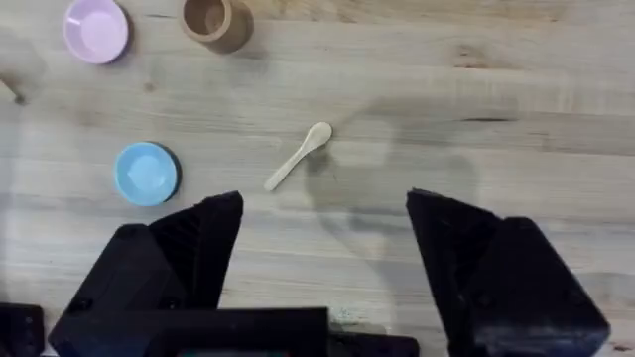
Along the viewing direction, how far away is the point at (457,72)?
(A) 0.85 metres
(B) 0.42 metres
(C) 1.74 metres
B
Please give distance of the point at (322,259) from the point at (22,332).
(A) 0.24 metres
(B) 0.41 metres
B
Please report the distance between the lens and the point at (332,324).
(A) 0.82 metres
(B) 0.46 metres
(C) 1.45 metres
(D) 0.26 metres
B
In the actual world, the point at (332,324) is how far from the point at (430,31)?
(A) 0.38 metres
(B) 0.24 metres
A
